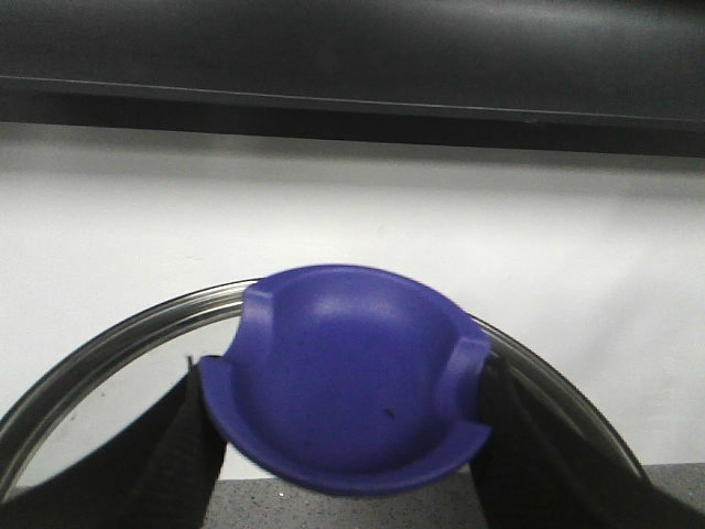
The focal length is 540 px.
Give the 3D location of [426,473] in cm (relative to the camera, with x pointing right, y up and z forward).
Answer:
(1.2, -3.8, 9.1)

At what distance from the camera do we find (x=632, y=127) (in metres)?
0.303

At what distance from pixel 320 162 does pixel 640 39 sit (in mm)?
204

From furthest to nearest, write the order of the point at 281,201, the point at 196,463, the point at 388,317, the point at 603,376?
the point at 603,376 → the point at 281,201 → the point at 388,317 → the point at 196,463

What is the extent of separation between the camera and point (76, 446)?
425mm

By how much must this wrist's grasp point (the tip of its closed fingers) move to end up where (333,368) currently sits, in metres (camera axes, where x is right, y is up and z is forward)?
(-0.004, 0.005, 0.005)

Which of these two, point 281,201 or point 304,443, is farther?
point 281,201

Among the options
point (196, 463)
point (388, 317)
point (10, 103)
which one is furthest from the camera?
point (10, 103)

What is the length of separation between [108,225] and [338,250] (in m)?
0.153

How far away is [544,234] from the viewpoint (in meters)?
0.403

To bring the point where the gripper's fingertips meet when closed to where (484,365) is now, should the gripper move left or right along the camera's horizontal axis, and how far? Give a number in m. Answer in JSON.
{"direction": "right", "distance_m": 0.027}

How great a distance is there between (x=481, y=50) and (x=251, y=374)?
0.248 meters

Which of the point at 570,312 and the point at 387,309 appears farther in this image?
the point at 570,312

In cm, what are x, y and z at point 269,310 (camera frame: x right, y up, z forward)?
(-1.9, -1.5, 12.1)

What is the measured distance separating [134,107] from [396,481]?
238mm

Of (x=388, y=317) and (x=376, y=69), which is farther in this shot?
(x=376, y=69)

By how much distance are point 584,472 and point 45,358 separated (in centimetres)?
40.6

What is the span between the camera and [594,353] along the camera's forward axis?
0.454 metres

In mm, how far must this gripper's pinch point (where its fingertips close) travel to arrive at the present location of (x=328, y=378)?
7

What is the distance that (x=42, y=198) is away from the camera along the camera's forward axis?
1.128ft

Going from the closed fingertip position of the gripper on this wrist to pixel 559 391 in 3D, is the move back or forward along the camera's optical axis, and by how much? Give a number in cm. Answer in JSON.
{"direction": "forward", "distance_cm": 5.5}

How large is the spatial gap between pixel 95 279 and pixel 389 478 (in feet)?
1.094

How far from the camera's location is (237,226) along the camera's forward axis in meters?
0.368

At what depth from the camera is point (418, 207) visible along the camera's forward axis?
1.250 ft

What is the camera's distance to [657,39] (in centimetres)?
32.0

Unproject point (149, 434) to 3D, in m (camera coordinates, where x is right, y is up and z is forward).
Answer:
(-0.030, -0.028, 0.080)

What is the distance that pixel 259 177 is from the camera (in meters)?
0.357
